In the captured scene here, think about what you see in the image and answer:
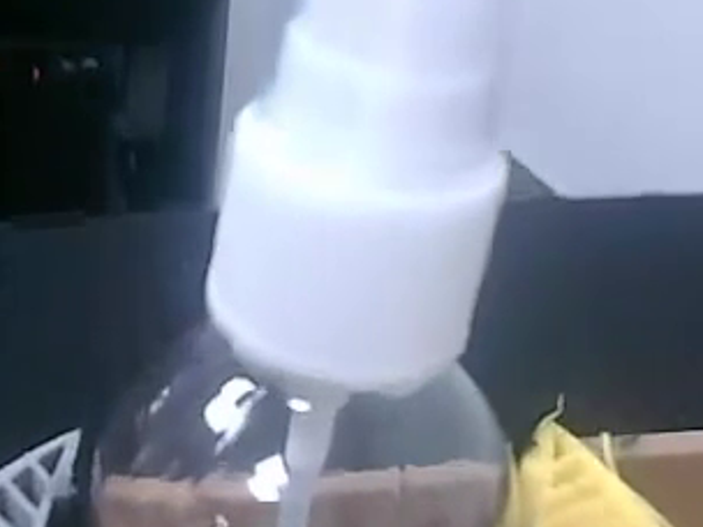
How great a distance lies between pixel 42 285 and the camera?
29.6cm

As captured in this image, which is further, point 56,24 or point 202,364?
point 56,24

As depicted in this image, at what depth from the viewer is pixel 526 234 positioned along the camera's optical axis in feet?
1.22

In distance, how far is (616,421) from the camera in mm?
287

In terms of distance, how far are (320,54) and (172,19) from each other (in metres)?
1.52

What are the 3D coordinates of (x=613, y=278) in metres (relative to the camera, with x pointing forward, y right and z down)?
(0.356, 0.084, 0.005)

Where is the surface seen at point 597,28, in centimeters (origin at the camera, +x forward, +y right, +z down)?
(128.2, 28.4, -27.4)

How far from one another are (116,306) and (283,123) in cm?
20.9

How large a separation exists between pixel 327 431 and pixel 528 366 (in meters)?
0.21

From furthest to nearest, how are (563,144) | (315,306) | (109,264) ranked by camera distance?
1. (563,144)
2. (109,264)
3. (315,306)

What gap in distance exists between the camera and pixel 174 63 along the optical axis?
1.58 meters

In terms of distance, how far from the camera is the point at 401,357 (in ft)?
0.32

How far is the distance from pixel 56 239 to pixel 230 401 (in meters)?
0.23

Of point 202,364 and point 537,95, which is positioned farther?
point 537,95

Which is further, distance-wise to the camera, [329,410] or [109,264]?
[109,264]

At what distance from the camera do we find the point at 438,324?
99 millimetres

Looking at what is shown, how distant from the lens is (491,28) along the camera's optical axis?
3.67 inches

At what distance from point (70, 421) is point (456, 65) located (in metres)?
0.18

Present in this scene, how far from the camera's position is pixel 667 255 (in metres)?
0.37

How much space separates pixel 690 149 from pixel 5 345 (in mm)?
989

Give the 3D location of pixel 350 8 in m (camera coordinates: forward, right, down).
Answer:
(0.090, 0.000, -0.022)

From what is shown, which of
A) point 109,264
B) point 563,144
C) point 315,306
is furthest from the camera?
point 563,144

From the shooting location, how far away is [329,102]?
0.09 m
